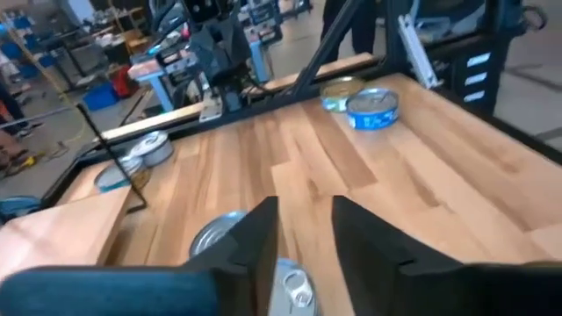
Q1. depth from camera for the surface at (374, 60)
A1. approx. 65.9 cm

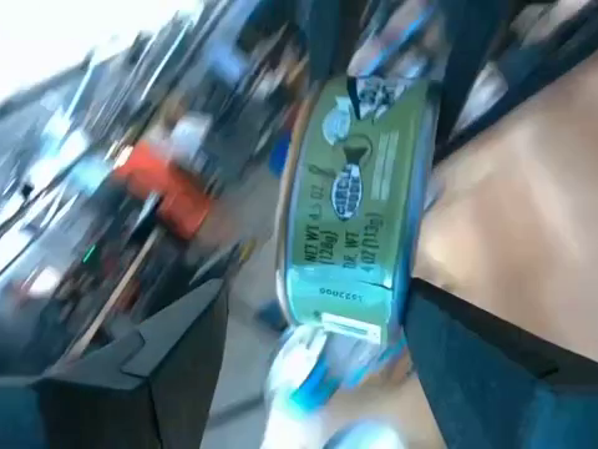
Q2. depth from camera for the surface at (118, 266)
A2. approx. 402.4 cm

